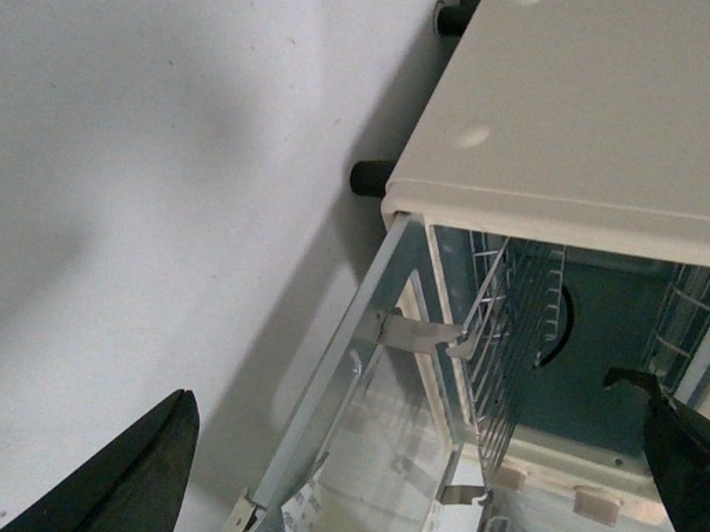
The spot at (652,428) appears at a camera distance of 3.8 inches.
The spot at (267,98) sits 8.5 inches from the camera.
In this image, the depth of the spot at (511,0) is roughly 12.2 inches.
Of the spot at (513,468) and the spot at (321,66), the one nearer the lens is the spot at (321,66).
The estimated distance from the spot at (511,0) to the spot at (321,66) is 5.3 inches.
